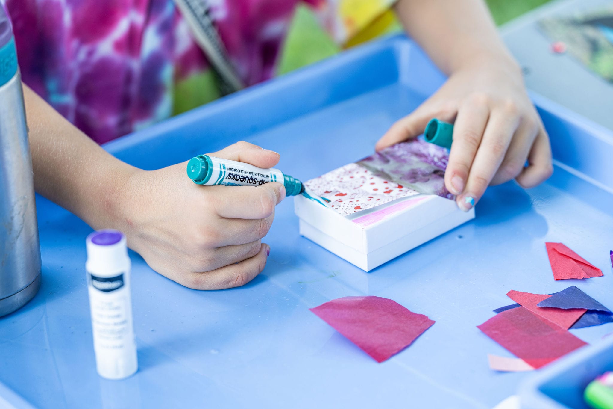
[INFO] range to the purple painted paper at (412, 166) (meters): 0.617
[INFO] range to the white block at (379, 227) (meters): 0.548
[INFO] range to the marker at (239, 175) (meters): 0.526
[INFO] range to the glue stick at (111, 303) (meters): 0.452
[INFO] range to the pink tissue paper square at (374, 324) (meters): 0.512
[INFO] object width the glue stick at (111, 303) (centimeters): 2.0
